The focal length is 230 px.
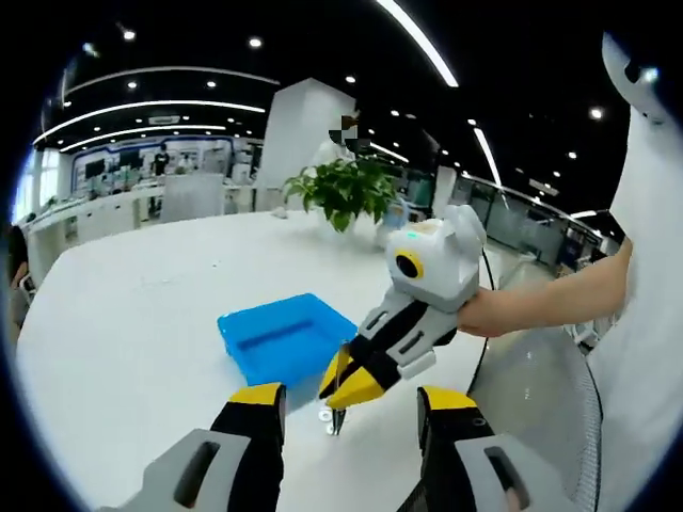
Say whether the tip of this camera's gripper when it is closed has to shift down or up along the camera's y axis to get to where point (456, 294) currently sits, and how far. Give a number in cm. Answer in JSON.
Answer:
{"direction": "up", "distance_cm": 4.5}

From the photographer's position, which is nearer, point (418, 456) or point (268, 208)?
point (418, 456)

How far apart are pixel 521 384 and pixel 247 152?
5.067 meters

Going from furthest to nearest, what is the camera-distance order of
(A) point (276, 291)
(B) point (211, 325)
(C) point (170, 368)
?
(A) point (276, 291), (B) point (211, 325), (C) point (170, 368)

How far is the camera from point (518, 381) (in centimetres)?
22.7

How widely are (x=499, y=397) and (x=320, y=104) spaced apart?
3.563m

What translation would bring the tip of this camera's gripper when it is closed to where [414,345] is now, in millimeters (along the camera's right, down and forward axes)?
(46, -3, 57)

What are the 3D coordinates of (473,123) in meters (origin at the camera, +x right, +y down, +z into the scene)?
(2.060, -2.642, 2.784)

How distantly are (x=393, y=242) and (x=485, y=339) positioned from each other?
15.59 inches

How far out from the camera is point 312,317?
0.379 metres

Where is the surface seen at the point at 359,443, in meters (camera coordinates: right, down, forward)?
(0.007, 0.184, 0.201)

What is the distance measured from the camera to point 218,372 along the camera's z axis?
0.241 m

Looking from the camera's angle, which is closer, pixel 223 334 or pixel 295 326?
pixel 223 334

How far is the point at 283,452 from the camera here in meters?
0.172

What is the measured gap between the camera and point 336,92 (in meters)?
2.556

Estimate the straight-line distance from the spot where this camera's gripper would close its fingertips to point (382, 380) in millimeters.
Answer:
57

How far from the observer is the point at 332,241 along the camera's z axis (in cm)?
84.3

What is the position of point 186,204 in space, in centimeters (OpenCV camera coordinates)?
(-111.4, -48.8, 114.6)

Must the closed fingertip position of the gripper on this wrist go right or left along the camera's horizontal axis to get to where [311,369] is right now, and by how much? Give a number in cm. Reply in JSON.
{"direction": "left", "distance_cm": 5.7}

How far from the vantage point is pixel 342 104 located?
2718mm

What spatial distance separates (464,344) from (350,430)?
0.301 m

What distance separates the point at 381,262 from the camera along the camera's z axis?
73.1 centimetres

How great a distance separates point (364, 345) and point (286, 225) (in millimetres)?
858

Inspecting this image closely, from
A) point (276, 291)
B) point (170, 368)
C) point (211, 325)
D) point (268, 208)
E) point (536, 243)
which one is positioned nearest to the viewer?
point (170, 368)

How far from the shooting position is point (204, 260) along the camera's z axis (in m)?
0.511

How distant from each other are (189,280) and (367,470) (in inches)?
19.57

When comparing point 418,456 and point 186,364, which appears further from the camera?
point 186,364
